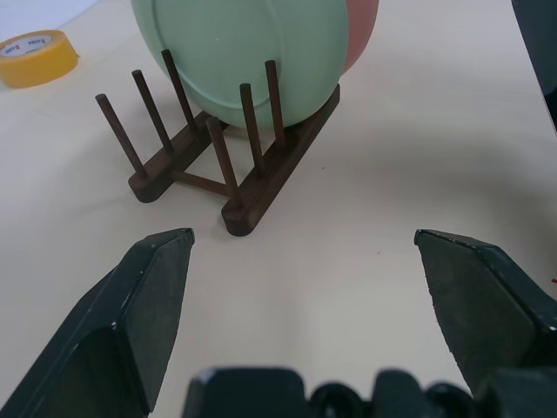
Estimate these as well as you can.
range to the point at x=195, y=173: 0.302 metres
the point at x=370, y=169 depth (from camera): 0.281 metres
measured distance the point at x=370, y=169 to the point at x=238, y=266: 0.134 metres
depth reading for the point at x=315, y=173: 0.285 metres
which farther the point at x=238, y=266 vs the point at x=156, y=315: The point at x=238, y=266
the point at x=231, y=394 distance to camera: 0.046 metres
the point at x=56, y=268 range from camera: 0.249 metres
